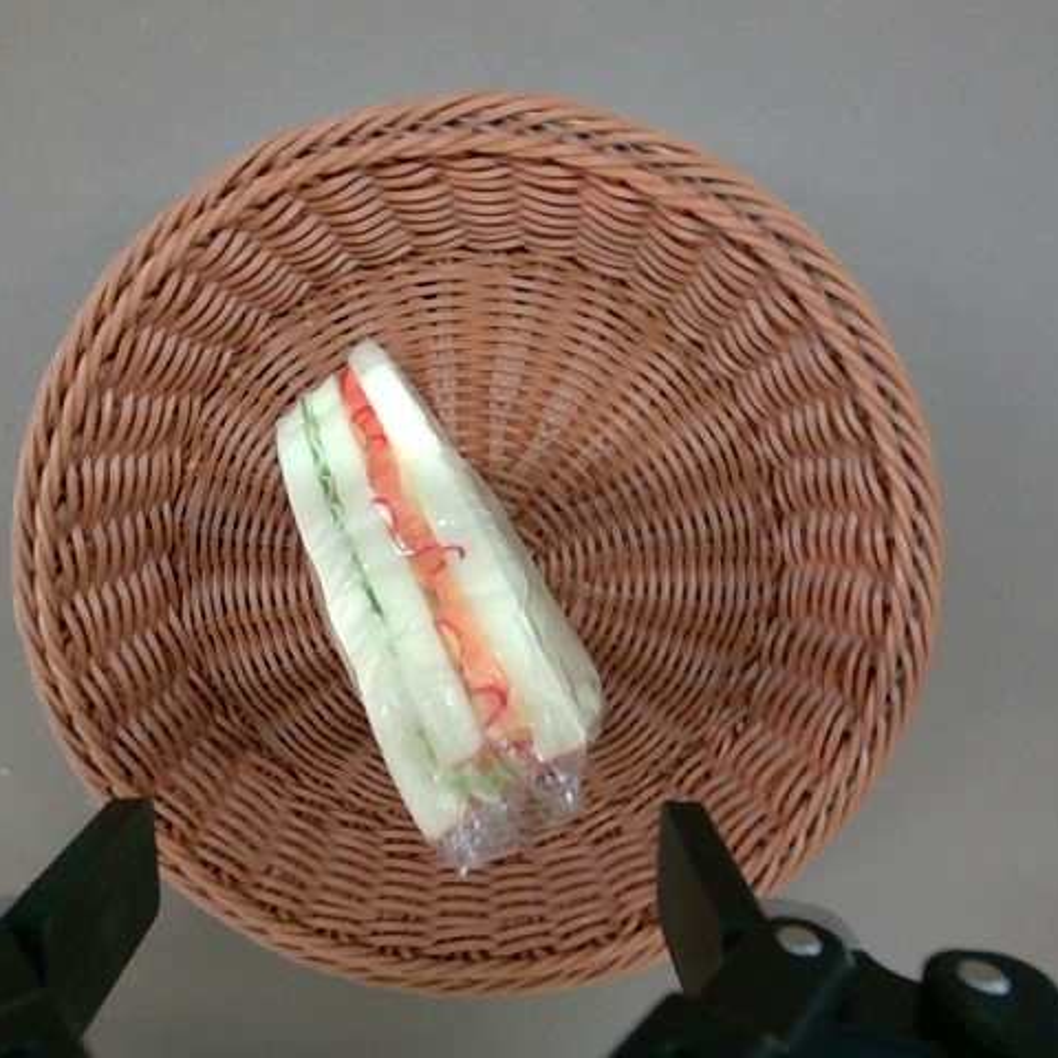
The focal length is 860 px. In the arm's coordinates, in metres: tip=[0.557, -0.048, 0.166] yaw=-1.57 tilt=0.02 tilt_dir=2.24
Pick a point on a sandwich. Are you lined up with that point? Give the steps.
Sandwich: pixel (430, 607)
Where the gripper would land: (429, 726)
Error right in the picture: about 0.000 m
Error up in the picture: about 0.024 m
Picture right, in the arm's axes = (cos(yaw), sin(yaw)) = (cos(-1.57), sin(-1.57)) = (0.001, -1.000)
Picture up, in the arm's axes = (-sin(yaw), cos(yaw)) = (1.000, 0.001)
Move = error right * picture right + error up * picture up = 0.000 * (0.001, -1.000) + 0.024 * (1.000, 0.001) = (0.024, 0.000) m
Goal = tip + move = (0.557, -0.048) + (0.024, 0.000) = (0.581, -0.048) m
Length of the move = sqrt(0.024^2 + 0.000^2) = 0.024 m
Lined up (within 0.02 m)? 0.024 >= 0.02, so no
